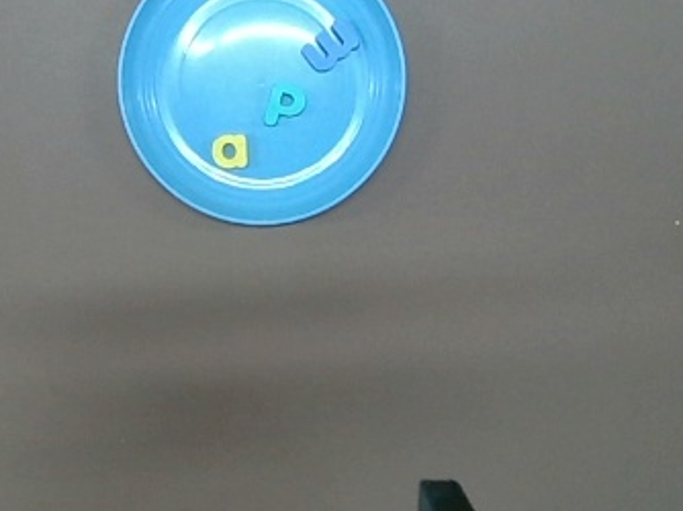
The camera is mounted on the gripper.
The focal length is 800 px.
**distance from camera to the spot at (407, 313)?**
60.1cm

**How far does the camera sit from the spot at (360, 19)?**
54.6cm

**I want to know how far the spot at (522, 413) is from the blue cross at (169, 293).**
Not visible

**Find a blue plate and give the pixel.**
(170, 25)

